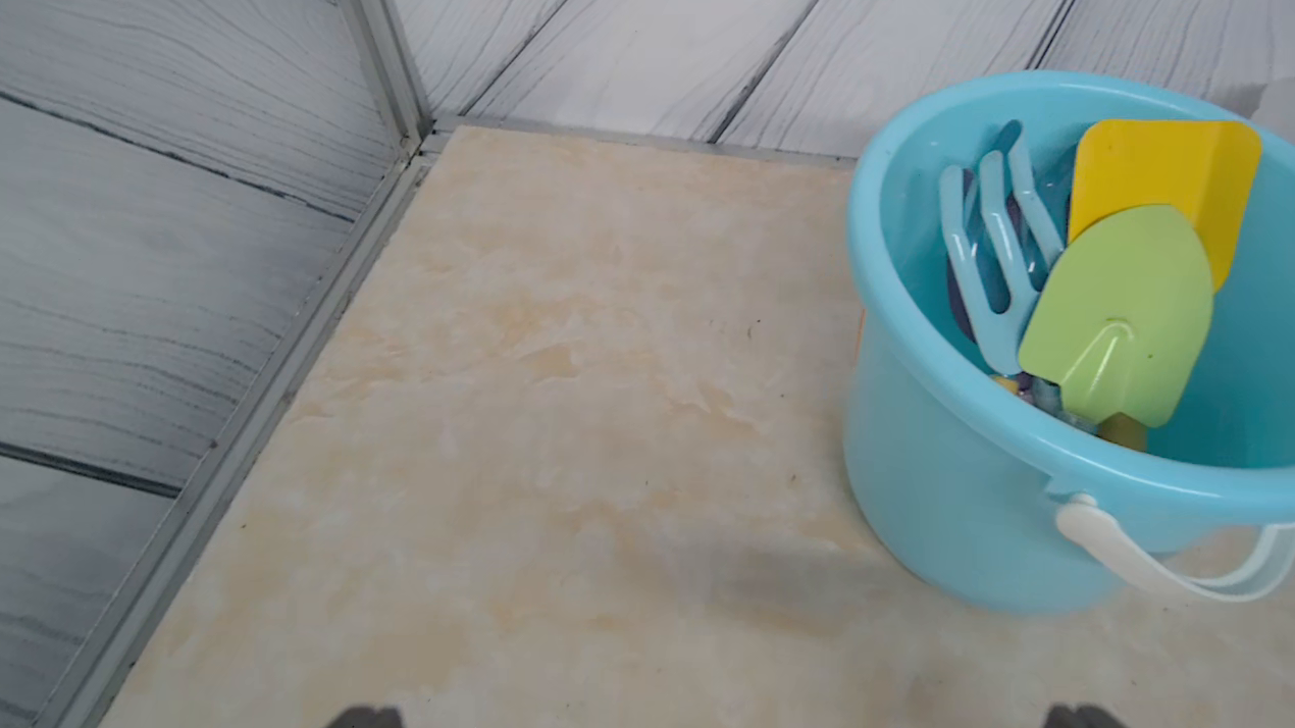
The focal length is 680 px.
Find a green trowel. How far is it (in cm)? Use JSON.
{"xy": [1117, 332], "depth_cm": 29.9}
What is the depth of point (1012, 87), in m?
0.336
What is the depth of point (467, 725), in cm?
30.9
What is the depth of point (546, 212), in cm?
51.4
